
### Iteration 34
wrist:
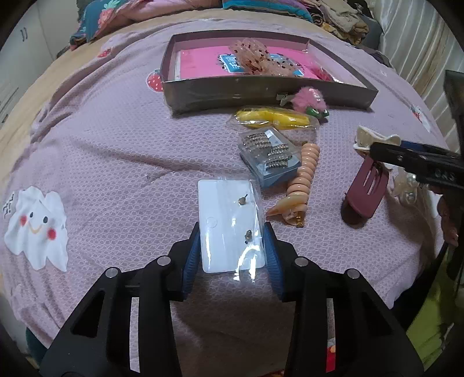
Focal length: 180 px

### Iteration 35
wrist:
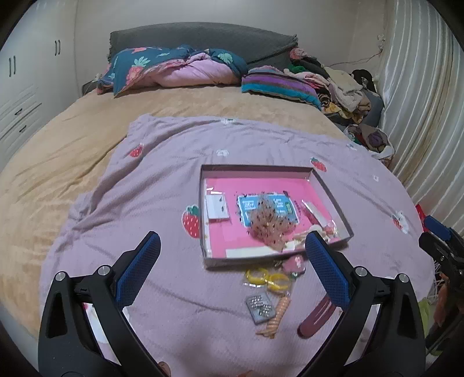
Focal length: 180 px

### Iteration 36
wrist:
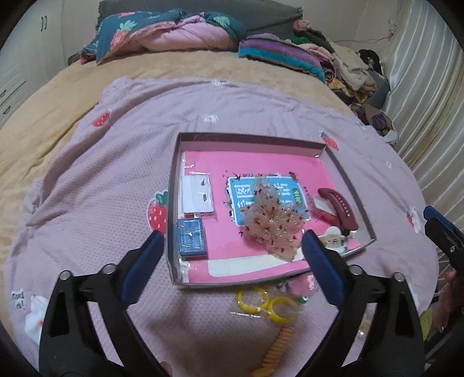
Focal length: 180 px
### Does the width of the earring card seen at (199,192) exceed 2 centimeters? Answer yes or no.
Yes.

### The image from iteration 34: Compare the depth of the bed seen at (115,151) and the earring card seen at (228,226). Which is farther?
The bed is further.

